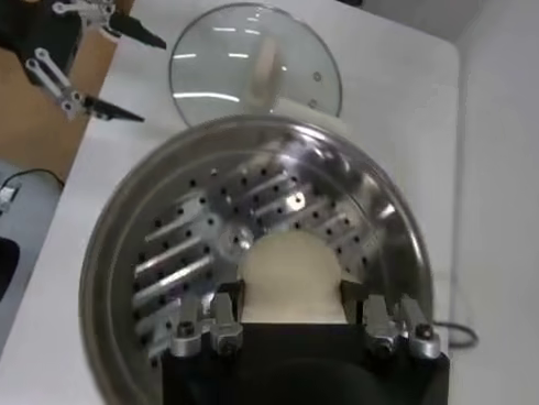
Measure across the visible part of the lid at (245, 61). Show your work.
True span ≈ 26.9 cm
Opposite edges: (170, 67), (331, 56)
Apparent span = √((331 − 170)² + (67 − 56)²) = 161 px
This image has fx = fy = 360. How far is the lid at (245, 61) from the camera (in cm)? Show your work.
Depth = focal length × true span / apparent span = 360 × 26.9 / 161 = 60.1 cm
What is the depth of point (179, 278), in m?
0.338
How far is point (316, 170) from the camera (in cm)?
36.7
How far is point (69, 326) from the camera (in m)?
0.445
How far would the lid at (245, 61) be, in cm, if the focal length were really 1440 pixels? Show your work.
Depth = focal length × true span / apparent span = 1440 × 26.9 / 161 = 240.6 cm
